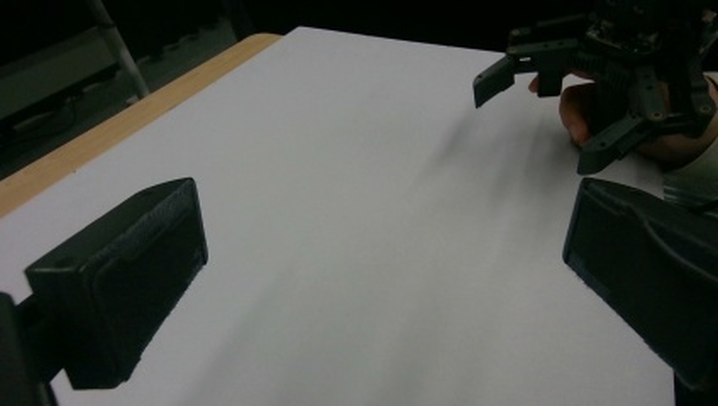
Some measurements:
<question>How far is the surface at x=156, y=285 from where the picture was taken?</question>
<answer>Around 7.0 cm.</answer>
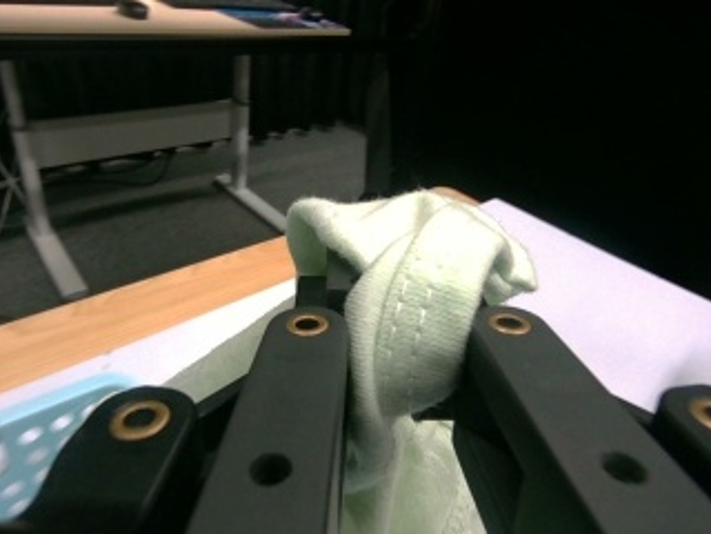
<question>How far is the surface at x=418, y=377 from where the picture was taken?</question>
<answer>Around 7.9 cm.</answer>
